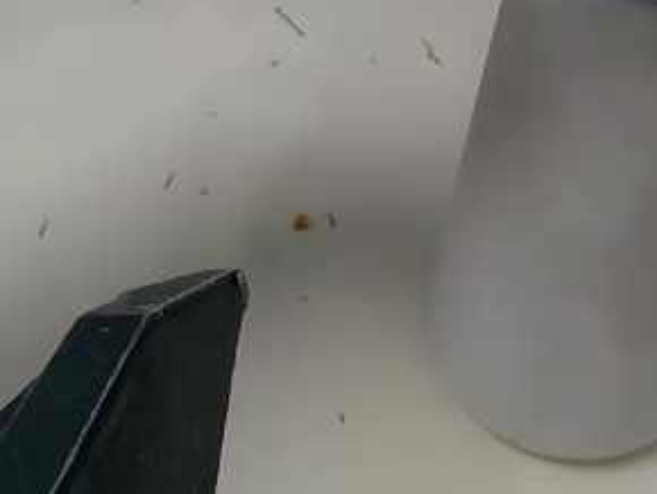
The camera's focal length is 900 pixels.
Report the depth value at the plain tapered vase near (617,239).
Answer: It's about 7.6 in away.
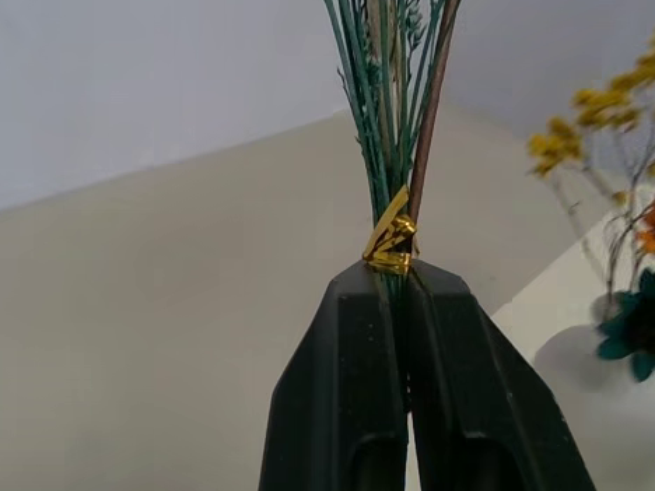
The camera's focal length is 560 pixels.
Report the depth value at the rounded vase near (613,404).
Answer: It's about 9.7 in away.
